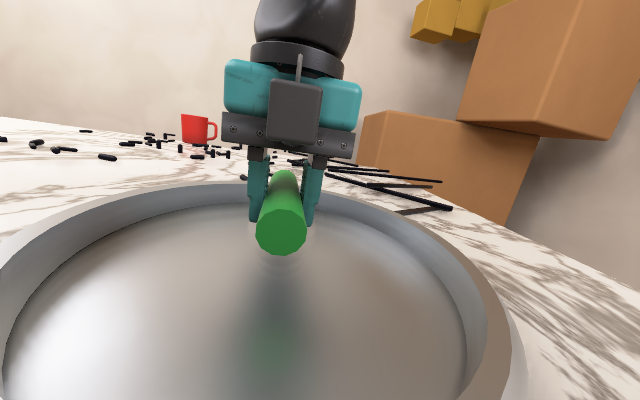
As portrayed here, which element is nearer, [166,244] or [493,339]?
[493,339]

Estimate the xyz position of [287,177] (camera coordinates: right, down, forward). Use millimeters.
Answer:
(-32, -22, 231)

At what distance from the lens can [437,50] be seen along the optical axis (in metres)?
1.842

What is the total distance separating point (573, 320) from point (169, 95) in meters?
2.160

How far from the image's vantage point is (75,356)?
103mm

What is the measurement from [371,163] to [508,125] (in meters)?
0.717

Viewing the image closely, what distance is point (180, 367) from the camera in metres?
0.105

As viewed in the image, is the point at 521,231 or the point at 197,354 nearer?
the point at 197,354

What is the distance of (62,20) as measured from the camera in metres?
1.481

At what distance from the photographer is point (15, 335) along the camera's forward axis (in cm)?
10.8

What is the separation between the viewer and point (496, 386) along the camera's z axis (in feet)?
0.288

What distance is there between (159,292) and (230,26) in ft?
6.576

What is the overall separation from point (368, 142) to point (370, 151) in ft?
0.380

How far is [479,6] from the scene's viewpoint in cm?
153.3

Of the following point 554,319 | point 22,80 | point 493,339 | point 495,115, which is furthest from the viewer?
point 22,80

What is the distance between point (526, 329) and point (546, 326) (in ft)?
0.073

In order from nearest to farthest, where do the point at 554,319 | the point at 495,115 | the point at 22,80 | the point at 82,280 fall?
the point at 82,280 < the point at 554,319 < the point at 495,115 < the point at 22,80

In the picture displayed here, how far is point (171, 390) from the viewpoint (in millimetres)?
96

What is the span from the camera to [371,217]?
30.4cm

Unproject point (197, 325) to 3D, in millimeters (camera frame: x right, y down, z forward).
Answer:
(-67, 69, 127)

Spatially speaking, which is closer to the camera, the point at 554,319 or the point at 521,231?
the point at 554,319

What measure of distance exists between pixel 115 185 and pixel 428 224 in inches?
18.38

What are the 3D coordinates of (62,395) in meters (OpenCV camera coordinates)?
(-0.099, 0.075, 0.089)
